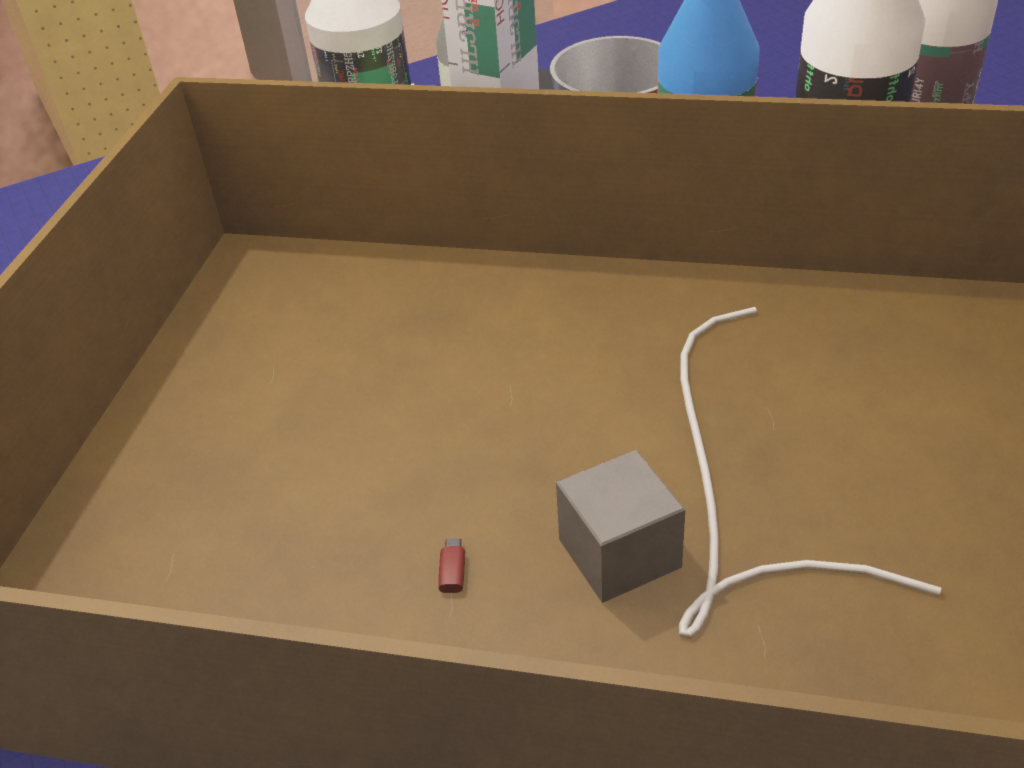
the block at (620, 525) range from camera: 504 millimeters.
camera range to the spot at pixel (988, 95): 861 millimeters.
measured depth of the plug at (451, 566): 539 millimeters.
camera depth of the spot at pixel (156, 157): 685 millimeters.
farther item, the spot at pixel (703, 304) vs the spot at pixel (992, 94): The spot at pixel (992, 94).
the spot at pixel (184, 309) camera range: 721 millimeters.
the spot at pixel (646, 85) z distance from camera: 790 millimeters.
